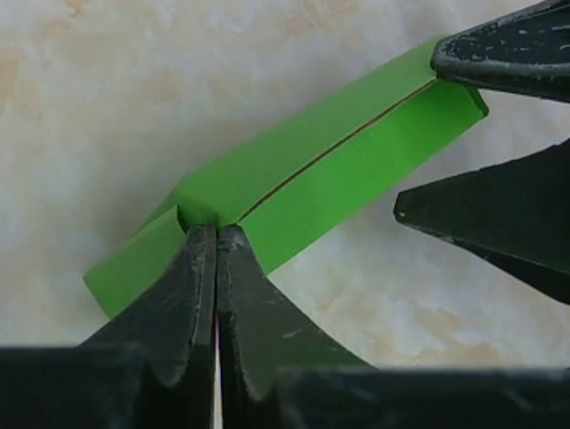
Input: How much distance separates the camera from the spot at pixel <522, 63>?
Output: The spot at pixel <522, 63> sits about 18.2 cm away.
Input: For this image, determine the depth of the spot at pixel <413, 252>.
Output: 30.3 cm, roughly.
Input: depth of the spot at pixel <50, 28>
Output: I'd estimate 22.8 cm.
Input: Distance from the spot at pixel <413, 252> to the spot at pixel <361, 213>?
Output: approx 3.3 cm
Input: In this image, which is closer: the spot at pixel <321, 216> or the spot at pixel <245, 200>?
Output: Looks like the spot at pixel <245, 200>.
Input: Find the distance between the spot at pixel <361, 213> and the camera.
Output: Around 29.1 cm.
